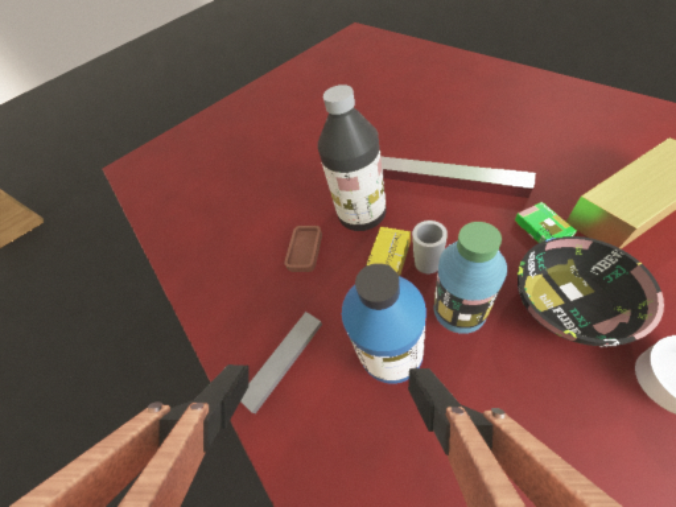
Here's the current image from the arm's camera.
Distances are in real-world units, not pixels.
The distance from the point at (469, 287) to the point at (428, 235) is 11.7 cm.
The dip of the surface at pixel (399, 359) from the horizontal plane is 90 deg.
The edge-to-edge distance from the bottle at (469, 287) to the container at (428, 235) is 2.3 cm.
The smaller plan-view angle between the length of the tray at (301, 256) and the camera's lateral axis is 81 deg.
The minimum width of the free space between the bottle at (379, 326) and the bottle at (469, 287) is 2.8 cm.
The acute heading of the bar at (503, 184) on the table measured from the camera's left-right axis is 23 deg.
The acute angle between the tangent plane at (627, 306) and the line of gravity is 39 deg.
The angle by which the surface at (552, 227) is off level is 0 deg.
